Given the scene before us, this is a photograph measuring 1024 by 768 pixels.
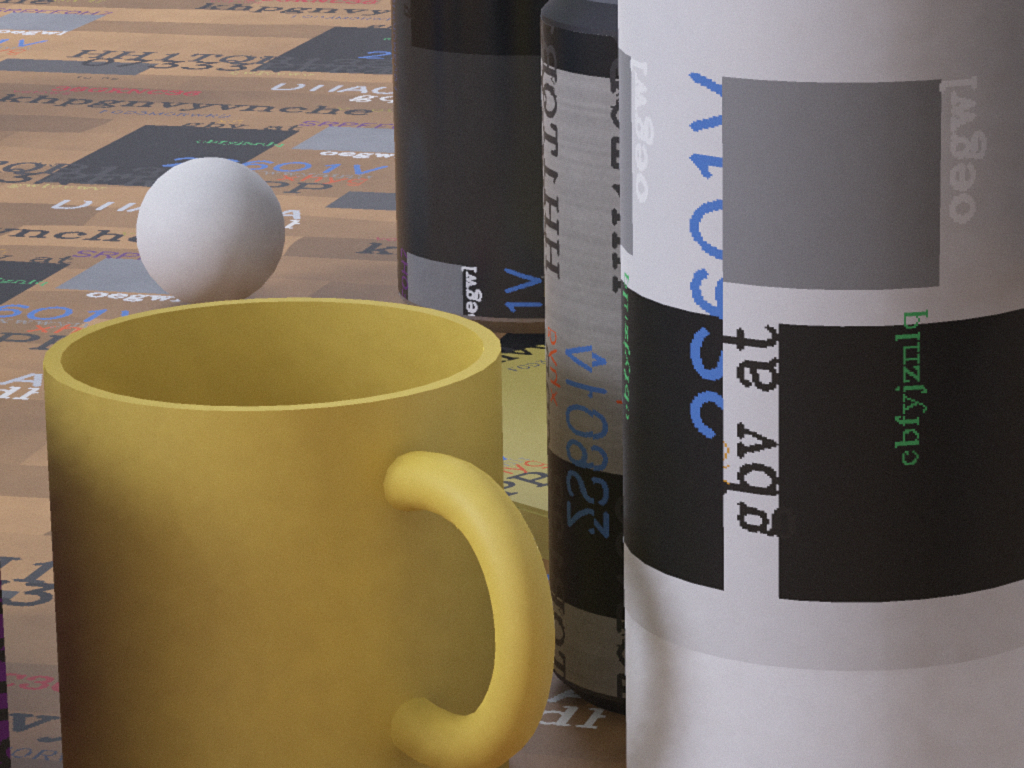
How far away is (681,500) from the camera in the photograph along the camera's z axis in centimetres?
64.2

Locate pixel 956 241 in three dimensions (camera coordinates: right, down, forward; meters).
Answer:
(0.070, -0.022, 0.620)

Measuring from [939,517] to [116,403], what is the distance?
0.139 metres

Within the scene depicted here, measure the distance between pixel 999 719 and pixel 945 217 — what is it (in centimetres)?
8.6

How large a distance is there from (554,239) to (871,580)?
0.386ft

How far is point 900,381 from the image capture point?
24.53 inches

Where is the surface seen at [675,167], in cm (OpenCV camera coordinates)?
(2.6, -3.5, 62.8)

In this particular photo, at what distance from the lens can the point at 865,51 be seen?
60.9 centimetres

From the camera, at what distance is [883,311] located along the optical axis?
62.0 centimetres

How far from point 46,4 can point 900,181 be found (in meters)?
0.973

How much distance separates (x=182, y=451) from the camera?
2.153ft

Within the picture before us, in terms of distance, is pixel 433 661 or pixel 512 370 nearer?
pixel 433 661

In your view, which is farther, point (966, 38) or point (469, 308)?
point (469, 308)

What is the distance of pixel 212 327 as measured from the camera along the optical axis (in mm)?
726

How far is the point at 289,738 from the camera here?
2.189 ft

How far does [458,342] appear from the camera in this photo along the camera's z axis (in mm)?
709

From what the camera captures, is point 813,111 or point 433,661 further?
point 433,661

